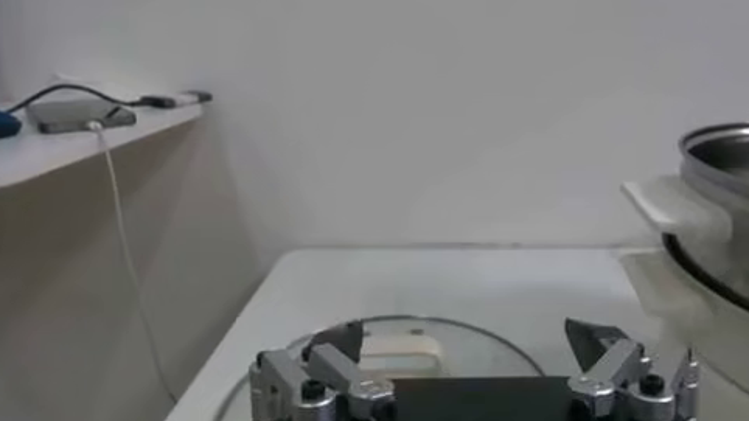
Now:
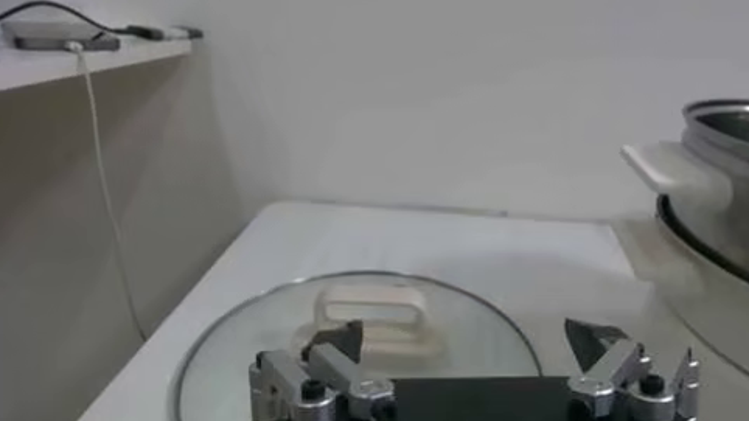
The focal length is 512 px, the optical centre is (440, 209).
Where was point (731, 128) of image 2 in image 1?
[728, 154]
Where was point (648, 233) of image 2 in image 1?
[656, 267]
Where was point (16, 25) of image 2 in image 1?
[39, 111]
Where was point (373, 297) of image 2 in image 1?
[392, 348]
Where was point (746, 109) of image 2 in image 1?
[743, 132]
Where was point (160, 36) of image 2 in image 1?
[172, 104]
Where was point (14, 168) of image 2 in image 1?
[41, 238]
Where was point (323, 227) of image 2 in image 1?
[340, 274]
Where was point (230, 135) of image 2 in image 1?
[244, 191]
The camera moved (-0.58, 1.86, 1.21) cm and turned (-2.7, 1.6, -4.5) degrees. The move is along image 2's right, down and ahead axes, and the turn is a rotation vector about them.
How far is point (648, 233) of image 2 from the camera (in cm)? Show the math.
Same point in image 1: (656, 267)
Lens distortion: small
Without the rotation = (656, 267) rotated by (2.7, -1.6, 4.5) degrees = (634, 258)
Parallax in y = 258 − 233 = 25 px
Pixels from centre = 258 − 209 = 49 px
Depth = (focal length × move down − pixels from centre × move ahead) / parallax = (512 × 1.86 − 49 × 1.21) / 25 = (952.32 − 59.29) / 25 = 893.03 / 25 = 35.7 cm
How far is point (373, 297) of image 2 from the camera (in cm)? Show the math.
Same point in image 1: (392, 348)
Lens distortion: small
Without the rotation = (392, 348) rotated by (2.7, -1.6, 4.5) degrees = (368, 318)
Parallax in y = 318 − 297 = 21 px
Pixels from centre = 318 − 209 = 109 px
Depth = (focal length × move down − pixels from centre × move ahead) / parallax = (512 × 1.86 − 109 × 1.21) / 21 = (952.32 − 131.89) / 21 = 820.43 / 21 = 39.1 cm
